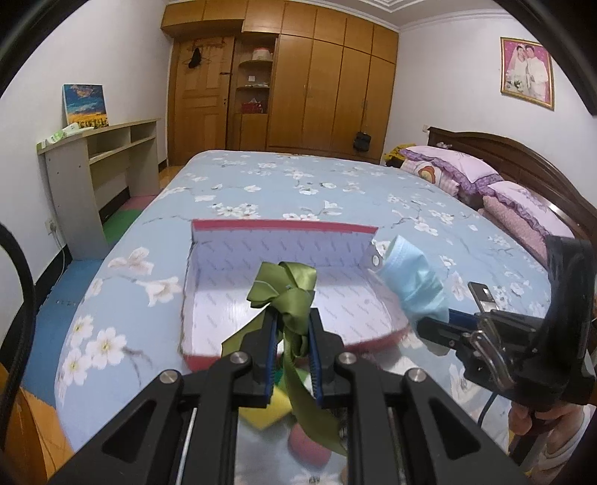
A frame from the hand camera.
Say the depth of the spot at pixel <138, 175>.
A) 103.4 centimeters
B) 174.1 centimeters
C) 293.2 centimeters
B
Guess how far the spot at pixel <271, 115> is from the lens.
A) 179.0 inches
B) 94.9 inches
B
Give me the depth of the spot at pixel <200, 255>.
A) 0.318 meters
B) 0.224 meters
A
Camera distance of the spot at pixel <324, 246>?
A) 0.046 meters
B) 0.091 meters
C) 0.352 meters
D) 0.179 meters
C
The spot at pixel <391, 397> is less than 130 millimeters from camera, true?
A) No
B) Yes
B
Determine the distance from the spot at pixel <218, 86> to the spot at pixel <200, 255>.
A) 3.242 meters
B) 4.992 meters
A
